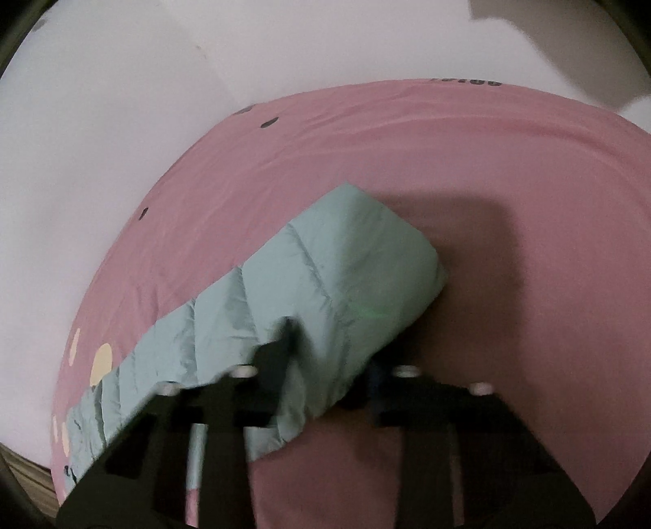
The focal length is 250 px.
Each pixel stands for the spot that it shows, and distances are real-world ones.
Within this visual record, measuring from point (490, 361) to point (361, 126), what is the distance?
242mm

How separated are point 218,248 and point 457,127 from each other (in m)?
0.25

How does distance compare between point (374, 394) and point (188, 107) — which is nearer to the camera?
point (374, 394)

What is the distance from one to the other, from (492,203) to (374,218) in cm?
8.0

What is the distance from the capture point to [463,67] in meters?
0.24

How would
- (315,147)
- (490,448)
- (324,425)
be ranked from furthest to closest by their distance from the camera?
1. (315,147)
2. (324,425)
3. (490,448)

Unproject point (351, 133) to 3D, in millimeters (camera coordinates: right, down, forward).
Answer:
(26, -137, 237)

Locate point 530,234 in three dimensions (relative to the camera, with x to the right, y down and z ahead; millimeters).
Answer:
(112, -18, 106)

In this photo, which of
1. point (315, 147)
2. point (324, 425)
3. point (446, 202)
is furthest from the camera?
point (315, 147)

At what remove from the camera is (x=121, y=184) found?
0.46 m

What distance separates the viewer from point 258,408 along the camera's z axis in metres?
0.06

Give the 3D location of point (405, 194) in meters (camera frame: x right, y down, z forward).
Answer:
(0.052, -0.048, 0.160)

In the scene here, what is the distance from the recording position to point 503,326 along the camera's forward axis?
0.09m

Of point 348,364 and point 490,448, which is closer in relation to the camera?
point 490,448

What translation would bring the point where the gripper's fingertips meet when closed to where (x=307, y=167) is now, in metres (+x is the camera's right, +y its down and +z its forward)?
(-0.020, -0.132, 0.106)

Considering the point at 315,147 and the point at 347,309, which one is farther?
the point at 315,147

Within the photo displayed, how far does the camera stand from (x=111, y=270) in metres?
0.38

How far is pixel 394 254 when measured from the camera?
10.6cm

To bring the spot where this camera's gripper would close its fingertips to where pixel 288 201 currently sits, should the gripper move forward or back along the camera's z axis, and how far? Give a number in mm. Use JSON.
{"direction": "forward", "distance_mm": 89}

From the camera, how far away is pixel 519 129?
0.488 ft

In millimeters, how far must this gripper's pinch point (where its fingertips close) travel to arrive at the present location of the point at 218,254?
144

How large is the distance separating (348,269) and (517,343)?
0.273ft

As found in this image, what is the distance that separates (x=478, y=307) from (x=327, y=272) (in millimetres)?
72

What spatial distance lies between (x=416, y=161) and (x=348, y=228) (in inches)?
4.12

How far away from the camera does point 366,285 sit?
9.8 centimetres

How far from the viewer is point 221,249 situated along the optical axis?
0.22m

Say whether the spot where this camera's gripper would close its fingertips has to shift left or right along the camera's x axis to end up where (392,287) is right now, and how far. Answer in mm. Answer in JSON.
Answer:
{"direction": "right", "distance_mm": 25}
